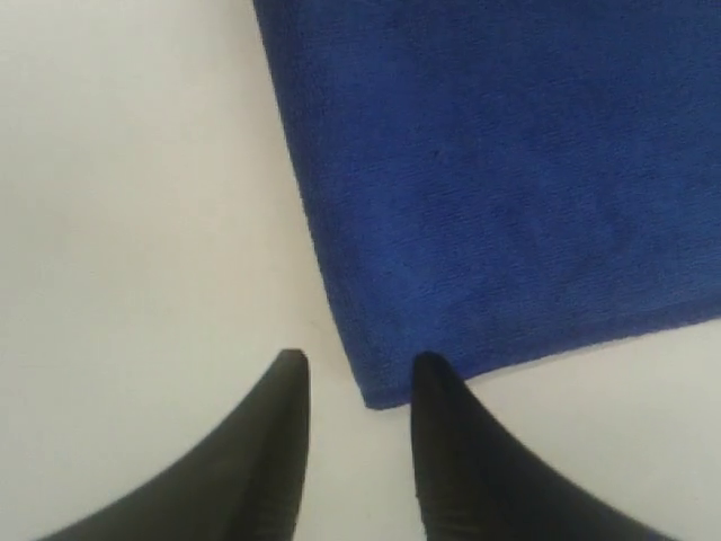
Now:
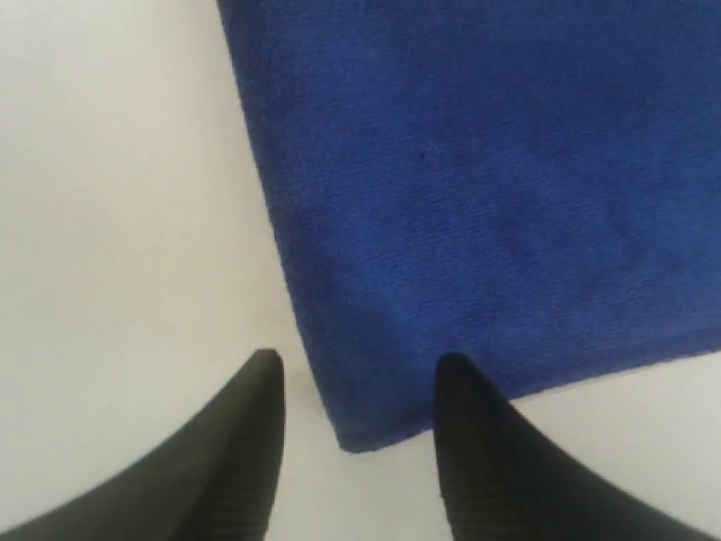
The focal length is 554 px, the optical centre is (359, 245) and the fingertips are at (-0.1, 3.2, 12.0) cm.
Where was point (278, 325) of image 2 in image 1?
[313, 301]
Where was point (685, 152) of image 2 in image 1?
[664, 148]
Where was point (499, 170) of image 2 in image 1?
[502, 166]
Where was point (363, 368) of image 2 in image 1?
[386, 337]
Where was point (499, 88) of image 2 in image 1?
[501, 94]
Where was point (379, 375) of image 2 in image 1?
[399, 343]
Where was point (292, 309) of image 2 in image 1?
[324, 287]
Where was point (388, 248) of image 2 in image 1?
[406, 234]
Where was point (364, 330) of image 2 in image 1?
[387, 304]
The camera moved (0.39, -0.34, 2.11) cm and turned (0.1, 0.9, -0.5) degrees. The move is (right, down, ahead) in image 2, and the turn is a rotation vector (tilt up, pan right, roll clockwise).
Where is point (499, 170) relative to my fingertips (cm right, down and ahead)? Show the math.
Match in image 1: (502, 166)
Lens distortion: small
Corrected for the turn = (502, 166) rotated by (-0.1, -0.9, 0.5) degrees = (493, 169)
Shift in x = 493 - 499 = -6 px, too small to triangulate
Depth by eye ≈ 13.5 cm
Right of the camera = (x - centre x) * depth / focal length = (499 - 359) * 13.5 / 554 = 3.4 cm
Down from the camera = (y - centre y) * depth / focal length = (170 - 245) * 13.5 / 554 = -1.8 cm
From the fingertips = (right, down, depth) - fingertips = (3.4, -1.8, 13.5) - (-0.1, 3.2, 12.0) = (3.5, -5.0, 1.5) cm
Between the fingers? no
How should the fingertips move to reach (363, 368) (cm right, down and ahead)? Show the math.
Match in image 1: (386, 337)
Lens distortion: small
Corrected for the turn = (386, 337) rotated by (-0.1, -0.9, 0.5) degrees = (376, 338)
Shift in y = 338 - 368 = -30 px
Pixels from centre = 338 - 245 = 93 px
Depth = (focal length * move down - pixels from centre * move ahead) / shift = (554 * (-0.34) - 93 * 2.11) / (-30) = (-188.36 - 196.23) / (-30) = -384.59 / (-30) = 12.8 cm
Right of the camera = (x - centre x) * depth / focal length = (363 - 359) * 12.8 / 554 = 0.1 cm
Down from the camera = (y - centre y) * depth / focal length = (368 - 245) * 12.8 / 554 = 2.8 cm
From the fingertips = (right, down, depth) - fingertips = (0.1, 2.8, 12.8) - (-0.1, 3.2, 12.0) = (0.2, -0.4, 0.8) cm
Between the fingers? maybe
